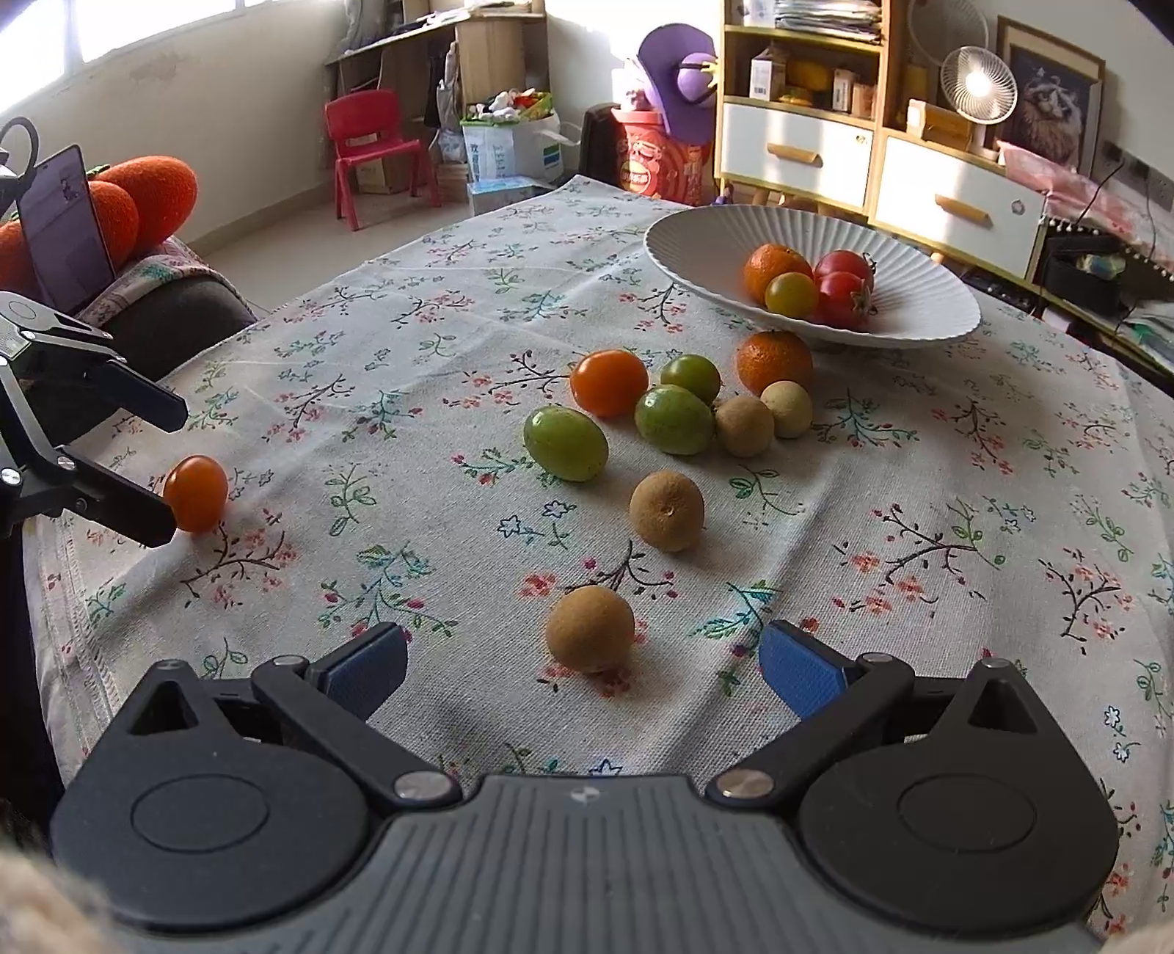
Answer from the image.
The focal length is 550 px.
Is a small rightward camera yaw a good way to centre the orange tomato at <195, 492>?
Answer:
no
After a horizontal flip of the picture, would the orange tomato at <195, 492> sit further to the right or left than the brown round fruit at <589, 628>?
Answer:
right
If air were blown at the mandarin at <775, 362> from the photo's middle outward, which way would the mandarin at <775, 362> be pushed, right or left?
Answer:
right
